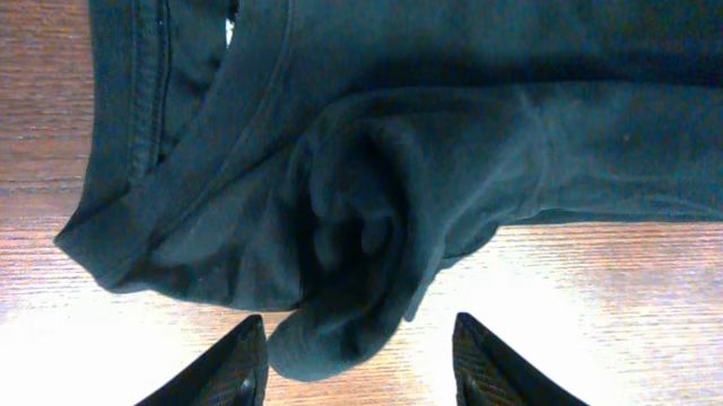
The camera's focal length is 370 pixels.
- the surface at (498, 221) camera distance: 0.151 metres
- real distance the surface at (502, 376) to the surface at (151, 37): 0.145 metres
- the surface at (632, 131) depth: 0.145 metres
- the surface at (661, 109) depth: 0.146 metres
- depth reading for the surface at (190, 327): 0.149 metres
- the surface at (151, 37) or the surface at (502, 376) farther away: the surface at (151, 37)
